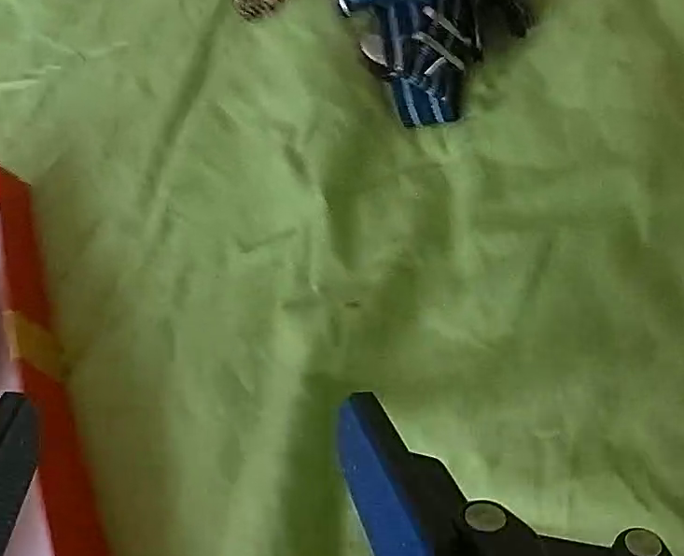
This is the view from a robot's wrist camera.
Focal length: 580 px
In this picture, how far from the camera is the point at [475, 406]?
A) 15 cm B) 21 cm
A
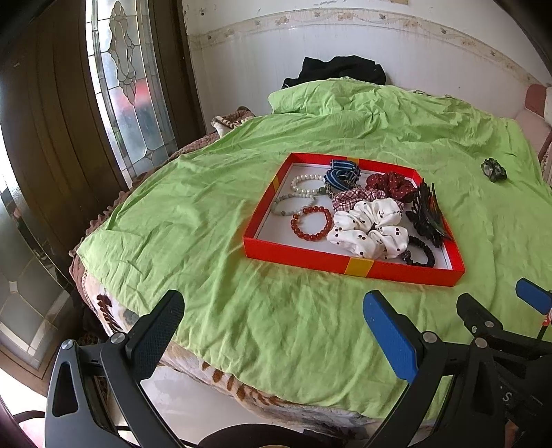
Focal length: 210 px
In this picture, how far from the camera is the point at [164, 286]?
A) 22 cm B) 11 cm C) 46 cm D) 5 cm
A
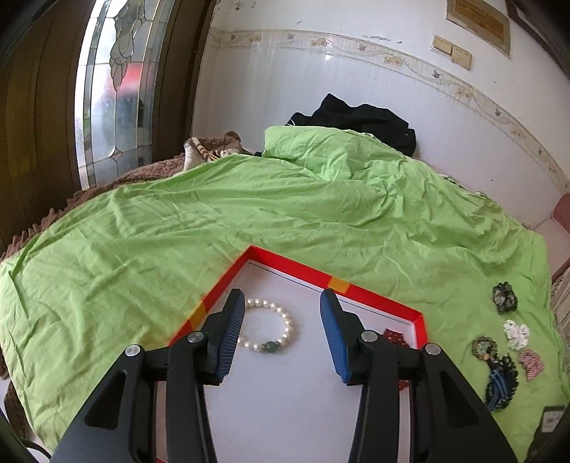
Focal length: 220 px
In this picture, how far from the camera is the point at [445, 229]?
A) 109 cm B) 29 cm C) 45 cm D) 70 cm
C
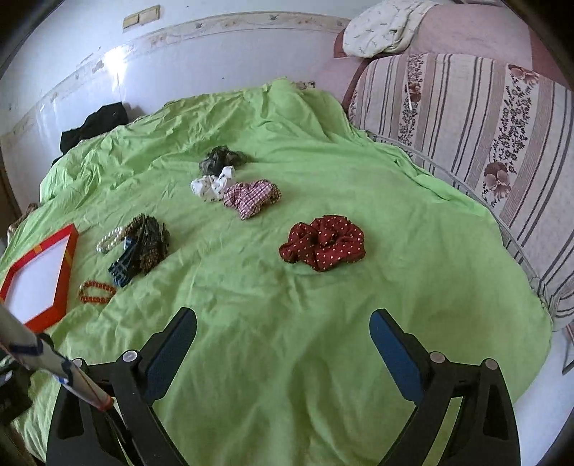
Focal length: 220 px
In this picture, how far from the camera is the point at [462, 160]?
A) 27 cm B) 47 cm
A
